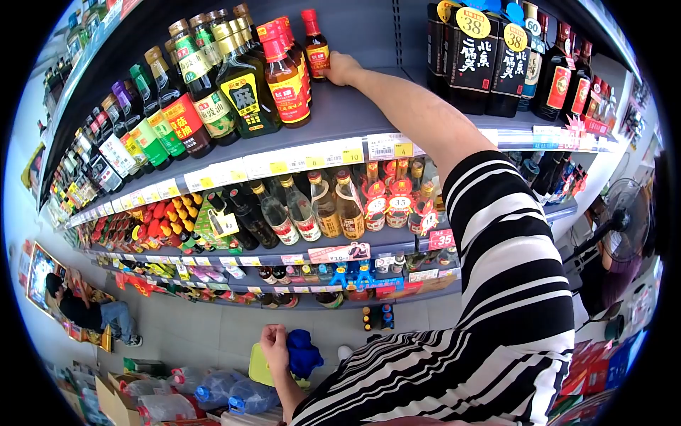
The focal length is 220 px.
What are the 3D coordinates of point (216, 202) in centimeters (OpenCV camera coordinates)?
(-32.5, -1.0, 52.4)

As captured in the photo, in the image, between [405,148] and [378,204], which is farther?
[378,204]

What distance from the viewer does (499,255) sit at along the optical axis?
127 mm

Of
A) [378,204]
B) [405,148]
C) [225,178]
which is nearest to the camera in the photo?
[405,148]

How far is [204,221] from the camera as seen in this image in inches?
23.90

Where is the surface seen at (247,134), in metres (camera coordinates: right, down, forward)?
(-0.163, -0.129, 0.357)

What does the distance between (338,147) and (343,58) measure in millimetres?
193

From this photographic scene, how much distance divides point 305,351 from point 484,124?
0.57m

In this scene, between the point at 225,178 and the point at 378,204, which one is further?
the point at 378,204

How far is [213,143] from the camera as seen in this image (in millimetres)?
364

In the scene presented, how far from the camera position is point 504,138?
287mm

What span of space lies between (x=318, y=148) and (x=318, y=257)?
1.333ft

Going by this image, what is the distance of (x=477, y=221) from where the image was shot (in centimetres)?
15.2

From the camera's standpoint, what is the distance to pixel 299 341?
15.67 inches

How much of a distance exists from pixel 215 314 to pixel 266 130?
1.68 metres

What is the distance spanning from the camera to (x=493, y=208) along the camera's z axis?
0.14 meters

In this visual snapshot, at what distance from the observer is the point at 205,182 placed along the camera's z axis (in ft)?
1.16

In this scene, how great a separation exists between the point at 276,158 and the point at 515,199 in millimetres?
321

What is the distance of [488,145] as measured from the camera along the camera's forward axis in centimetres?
17.3

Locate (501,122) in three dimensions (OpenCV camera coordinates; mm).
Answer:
(297, -152, 289)

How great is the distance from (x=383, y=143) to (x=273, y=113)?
0.618ft

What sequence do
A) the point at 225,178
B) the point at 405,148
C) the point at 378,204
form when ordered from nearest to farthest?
the point at 405,148 < the point at 225,178 < the point at 378,204
